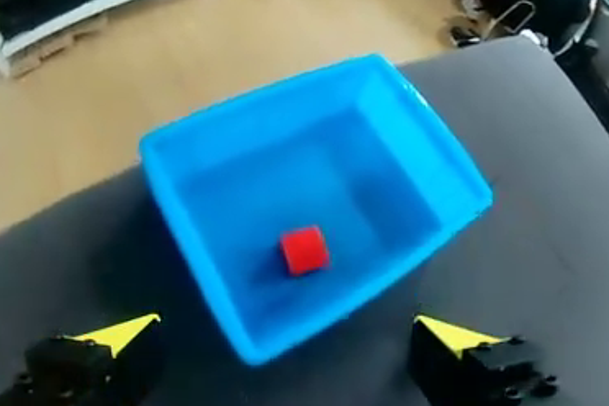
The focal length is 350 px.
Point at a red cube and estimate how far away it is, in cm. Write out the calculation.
Position in the image: (305, 249)
Edges: (297, 229), (311, 271)
Apparent span = √((311 - 297)² + (271 - 229)²) = 44 px
True span ≈ 3.2 cm
Depth = focal length × true span / apparent span = 350 × 3.2 / 44 = 25.5 cm
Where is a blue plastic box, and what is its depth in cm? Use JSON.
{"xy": [338, 148], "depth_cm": 32.2}
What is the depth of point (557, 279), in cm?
30.0
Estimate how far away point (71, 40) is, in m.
1.229
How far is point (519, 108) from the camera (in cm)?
40.6
